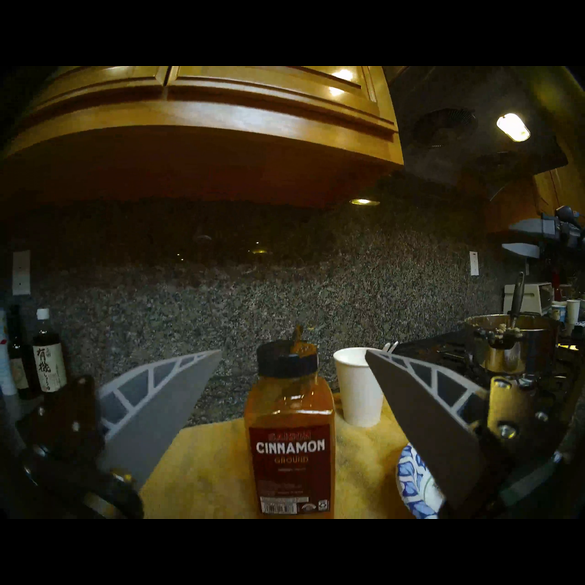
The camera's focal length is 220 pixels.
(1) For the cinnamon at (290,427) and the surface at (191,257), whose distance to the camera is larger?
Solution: the surface at (191,257)
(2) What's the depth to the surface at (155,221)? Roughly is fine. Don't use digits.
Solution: fifty centimetres
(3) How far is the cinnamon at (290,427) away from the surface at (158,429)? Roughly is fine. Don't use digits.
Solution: twelve centimetres
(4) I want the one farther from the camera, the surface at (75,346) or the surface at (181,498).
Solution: the surface at (75,346)
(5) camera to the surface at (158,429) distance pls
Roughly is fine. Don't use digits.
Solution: seven centimetres
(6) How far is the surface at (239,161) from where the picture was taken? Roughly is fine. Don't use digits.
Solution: thirty-eight centimetres
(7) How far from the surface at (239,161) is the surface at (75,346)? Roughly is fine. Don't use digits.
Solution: fifty-six centimetres
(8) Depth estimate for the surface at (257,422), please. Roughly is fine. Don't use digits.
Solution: sixteen centimetres
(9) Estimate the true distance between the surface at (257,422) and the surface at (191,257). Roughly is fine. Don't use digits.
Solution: forty-seven centimetres
